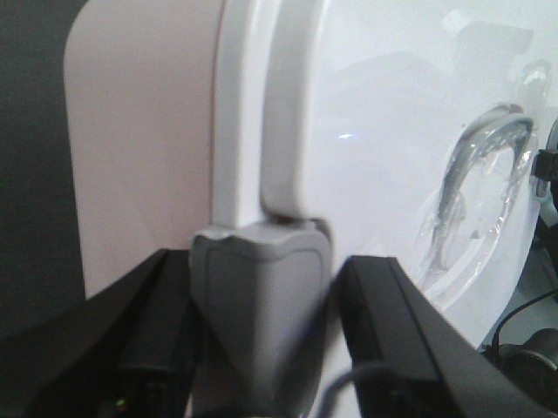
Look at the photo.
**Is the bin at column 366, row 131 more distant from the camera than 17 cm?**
No.

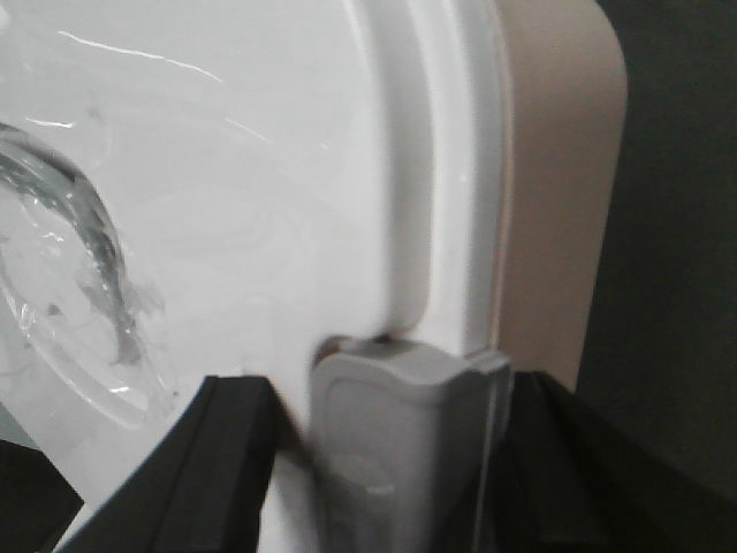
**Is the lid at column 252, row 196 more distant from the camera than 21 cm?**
No.

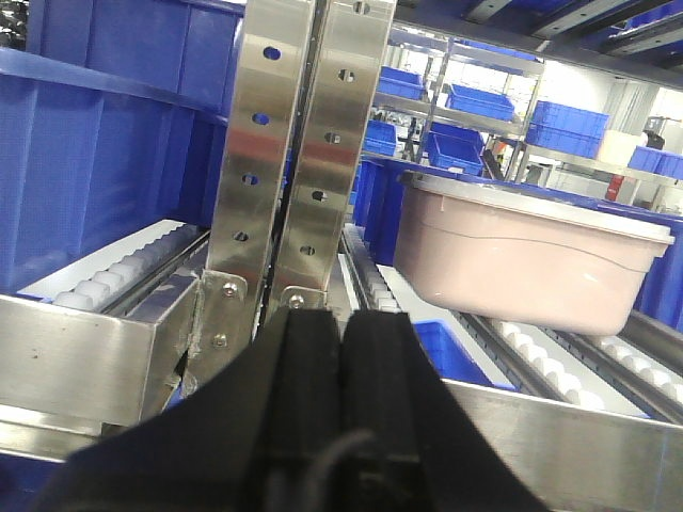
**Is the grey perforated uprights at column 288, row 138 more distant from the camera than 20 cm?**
Yes.

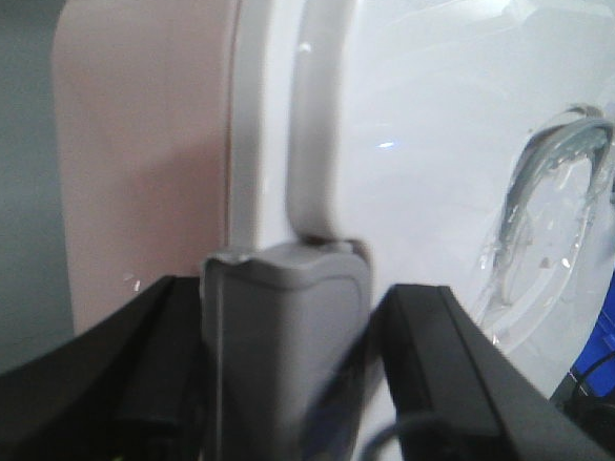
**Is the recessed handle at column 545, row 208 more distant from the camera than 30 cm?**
No.

